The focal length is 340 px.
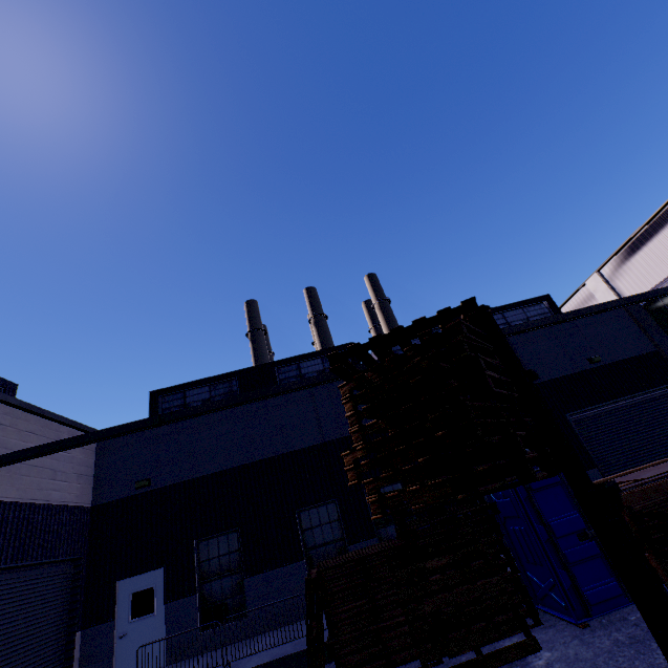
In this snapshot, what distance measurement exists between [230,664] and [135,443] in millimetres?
8126

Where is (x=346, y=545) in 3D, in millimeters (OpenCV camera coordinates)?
(411, 7203, 11385)

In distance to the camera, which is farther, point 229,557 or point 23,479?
point 229,557

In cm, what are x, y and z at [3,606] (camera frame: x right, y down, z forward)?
(-827, 683, 837)

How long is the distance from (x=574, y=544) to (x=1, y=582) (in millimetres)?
13357

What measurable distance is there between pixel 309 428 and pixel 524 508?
8.01 m

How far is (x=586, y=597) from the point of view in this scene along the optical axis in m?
6.06

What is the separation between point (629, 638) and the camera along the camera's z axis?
514 cm

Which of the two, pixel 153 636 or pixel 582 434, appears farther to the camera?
pixel 582 434

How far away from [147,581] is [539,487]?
12104 mm

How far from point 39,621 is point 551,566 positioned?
1300 cm

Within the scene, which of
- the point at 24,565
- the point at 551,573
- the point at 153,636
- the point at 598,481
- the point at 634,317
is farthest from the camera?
the point at 634,317

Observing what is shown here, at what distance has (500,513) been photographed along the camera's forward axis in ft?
25.4

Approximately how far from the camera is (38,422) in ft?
34.5

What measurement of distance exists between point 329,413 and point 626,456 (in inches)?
448

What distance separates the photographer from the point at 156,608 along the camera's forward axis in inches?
416

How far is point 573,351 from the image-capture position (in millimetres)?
14664

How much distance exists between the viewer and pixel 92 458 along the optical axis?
41.4 ft

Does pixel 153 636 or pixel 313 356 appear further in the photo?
pixel 313 356

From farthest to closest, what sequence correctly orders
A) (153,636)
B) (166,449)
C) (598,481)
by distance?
(166,449), (153,636), (598,481)

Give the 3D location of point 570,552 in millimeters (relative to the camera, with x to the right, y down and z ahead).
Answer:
(4493, 4153, 6389)

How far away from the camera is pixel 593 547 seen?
6417 mm

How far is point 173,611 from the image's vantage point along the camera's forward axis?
412 inches
